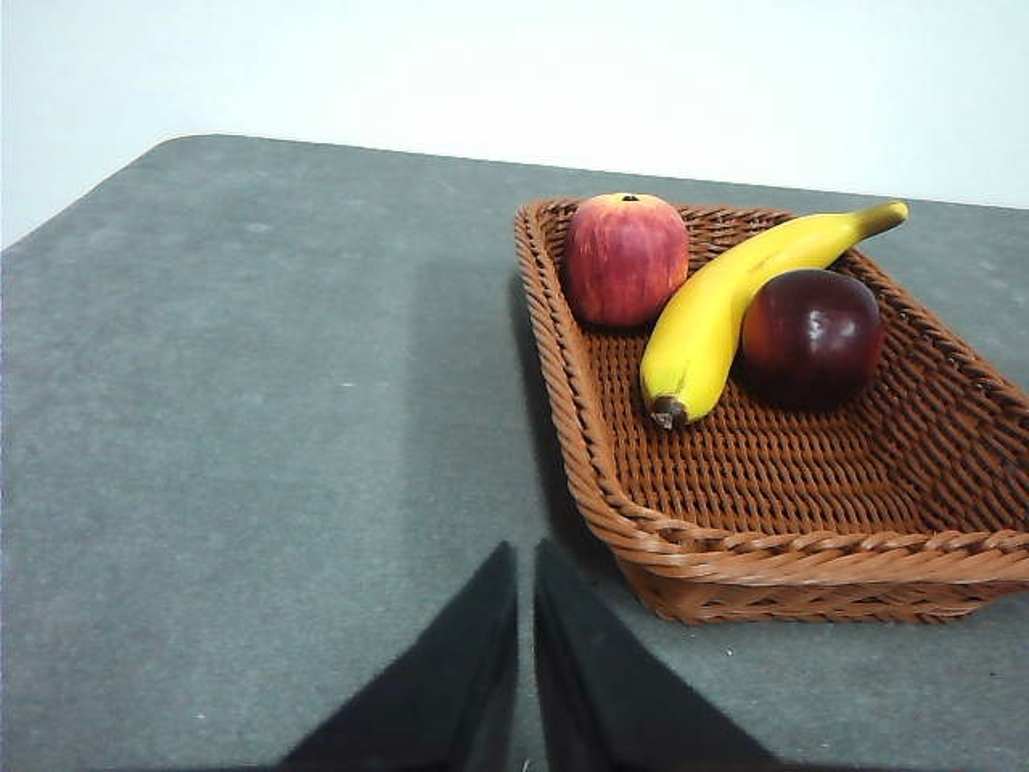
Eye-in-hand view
Q: Because of the banana, which side of the frame is the safe lane, right or left?
A. right
B. left
A: B.
Q: If you ran np.fliplr on the photo, which side would the banana appear on, right or left?
A. left
B. right
A: A.
